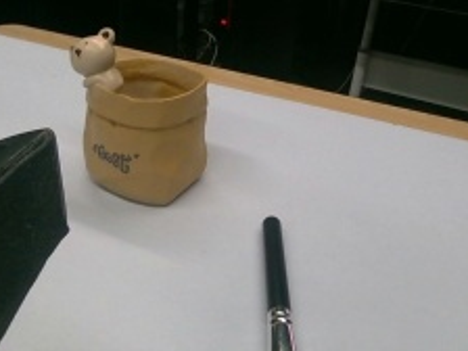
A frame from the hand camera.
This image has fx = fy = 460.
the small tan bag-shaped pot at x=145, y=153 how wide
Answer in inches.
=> 3.0 inches
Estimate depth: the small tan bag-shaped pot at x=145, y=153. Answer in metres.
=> Maybe 0.277 metres.
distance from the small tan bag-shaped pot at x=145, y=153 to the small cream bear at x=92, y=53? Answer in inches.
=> It comes to 2.6 inches.
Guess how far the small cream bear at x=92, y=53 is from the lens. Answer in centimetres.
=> Estimated at 27.0 centimetres.
